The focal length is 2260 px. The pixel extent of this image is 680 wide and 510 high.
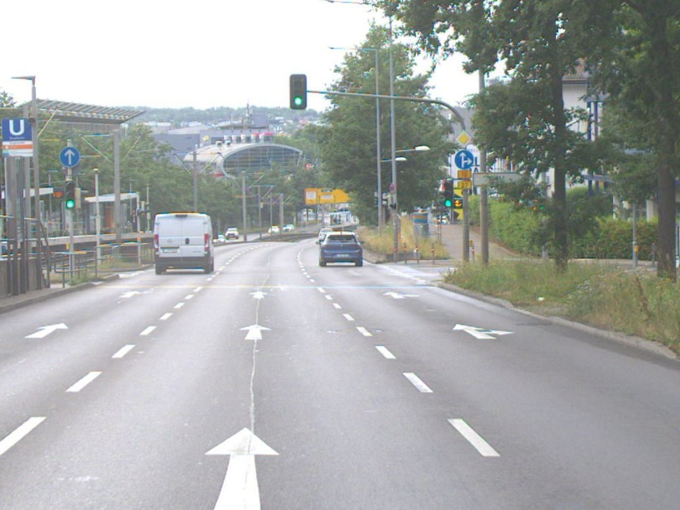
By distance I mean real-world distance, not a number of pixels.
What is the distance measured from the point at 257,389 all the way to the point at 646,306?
44.9ft

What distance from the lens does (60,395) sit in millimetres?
20221

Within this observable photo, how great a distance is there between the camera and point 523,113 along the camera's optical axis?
48.3 meters

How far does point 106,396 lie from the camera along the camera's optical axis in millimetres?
20281

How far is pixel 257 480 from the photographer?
1360 cm

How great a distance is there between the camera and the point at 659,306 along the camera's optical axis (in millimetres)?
31575

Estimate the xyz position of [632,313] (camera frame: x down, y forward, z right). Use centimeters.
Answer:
(84, 3276, 423)

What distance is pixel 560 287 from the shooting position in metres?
45.8

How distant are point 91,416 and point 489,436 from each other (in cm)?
337

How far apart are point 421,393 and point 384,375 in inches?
104

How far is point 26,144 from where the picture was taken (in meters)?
53.0

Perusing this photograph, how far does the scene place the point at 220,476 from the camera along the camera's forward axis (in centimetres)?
1375

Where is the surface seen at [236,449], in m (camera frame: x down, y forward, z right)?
(1.32, 15.40, -0.71)

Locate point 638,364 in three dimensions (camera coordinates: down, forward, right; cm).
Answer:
(121, 2508, 330)

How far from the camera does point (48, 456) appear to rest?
1479 centimetres

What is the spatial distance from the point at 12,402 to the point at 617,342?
12162 mm
